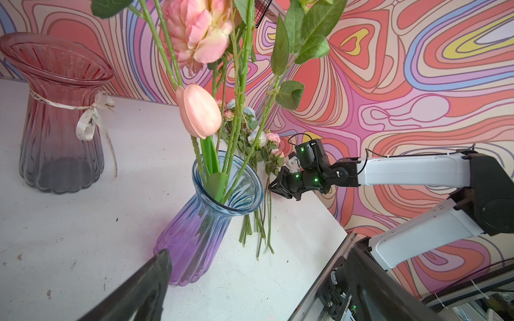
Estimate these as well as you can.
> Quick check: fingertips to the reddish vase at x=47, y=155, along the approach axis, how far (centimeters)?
18.1 cm along the approach axis.
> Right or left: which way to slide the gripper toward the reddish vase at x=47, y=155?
Hmm, left.
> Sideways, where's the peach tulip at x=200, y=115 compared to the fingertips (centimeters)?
Probably 4.8 cm to the left.
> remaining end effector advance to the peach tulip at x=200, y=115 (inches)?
3.7 in more.
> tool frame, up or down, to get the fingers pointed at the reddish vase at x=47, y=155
Shift down.
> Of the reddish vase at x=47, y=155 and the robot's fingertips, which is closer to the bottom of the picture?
The robot's fingertips are closer to the bottom edge than the reddish vase at x=47, y=155.
